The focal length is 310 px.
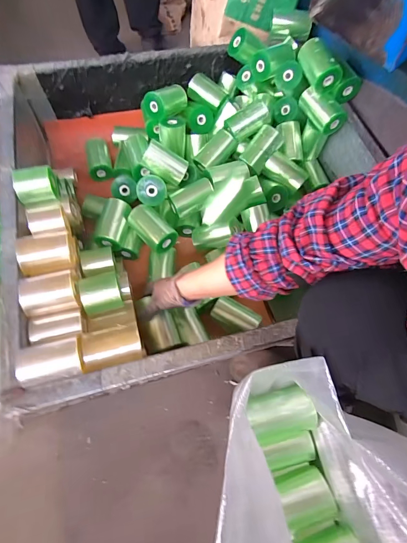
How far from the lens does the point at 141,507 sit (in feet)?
1.773

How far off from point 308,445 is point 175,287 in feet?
1.085

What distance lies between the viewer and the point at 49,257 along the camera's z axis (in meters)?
0.556

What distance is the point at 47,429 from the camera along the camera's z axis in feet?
1.967

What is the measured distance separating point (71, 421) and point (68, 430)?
1.6 centimetres

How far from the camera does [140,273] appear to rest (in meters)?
0.785

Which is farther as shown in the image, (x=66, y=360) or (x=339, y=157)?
(x=339, y=157)

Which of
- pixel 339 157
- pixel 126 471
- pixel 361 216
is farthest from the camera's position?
pixel 339 157

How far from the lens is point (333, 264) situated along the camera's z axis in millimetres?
315

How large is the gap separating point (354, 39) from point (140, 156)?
20.26 inches

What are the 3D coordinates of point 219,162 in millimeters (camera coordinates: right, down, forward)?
(42, -289, 830)

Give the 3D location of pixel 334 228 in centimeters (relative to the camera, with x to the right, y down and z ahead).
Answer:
(12.8, -4.2, 30.6)

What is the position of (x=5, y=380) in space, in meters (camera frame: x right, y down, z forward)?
(-0.294, 0.161, 0.461)

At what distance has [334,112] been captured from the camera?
2.363 ft

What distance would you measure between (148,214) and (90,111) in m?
0.424

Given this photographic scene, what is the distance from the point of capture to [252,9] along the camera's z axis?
0.844m

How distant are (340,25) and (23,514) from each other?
3.634 ft

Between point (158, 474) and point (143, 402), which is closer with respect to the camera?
point (158, 474)

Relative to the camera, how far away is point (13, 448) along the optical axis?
1.913 ft

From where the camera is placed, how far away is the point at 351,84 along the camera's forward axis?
723 mm

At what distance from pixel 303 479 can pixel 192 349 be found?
263mm

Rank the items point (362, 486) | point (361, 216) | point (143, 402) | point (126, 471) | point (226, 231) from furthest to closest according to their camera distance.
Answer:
point (226, 231), point (143, 402), point (126, 471), point (362, 486), point (361, 216)

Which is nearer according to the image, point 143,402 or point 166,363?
point 166,363
